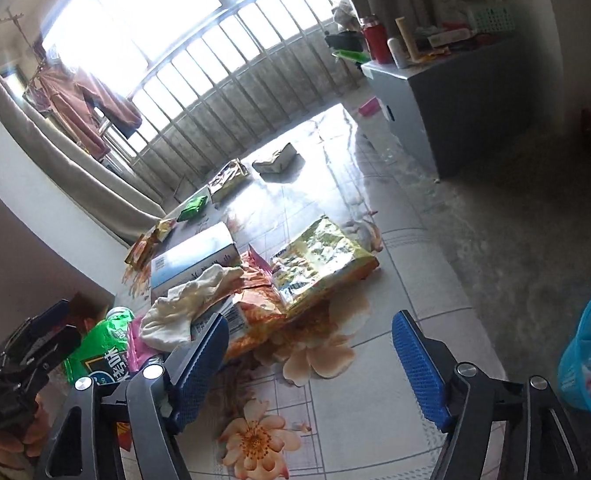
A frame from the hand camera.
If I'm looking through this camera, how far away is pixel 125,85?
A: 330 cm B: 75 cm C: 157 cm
C

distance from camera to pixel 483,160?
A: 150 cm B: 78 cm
B

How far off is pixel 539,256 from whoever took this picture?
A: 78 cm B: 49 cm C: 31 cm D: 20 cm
B

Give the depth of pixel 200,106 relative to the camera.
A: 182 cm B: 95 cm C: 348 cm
A

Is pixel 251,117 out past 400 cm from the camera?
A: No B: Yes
A

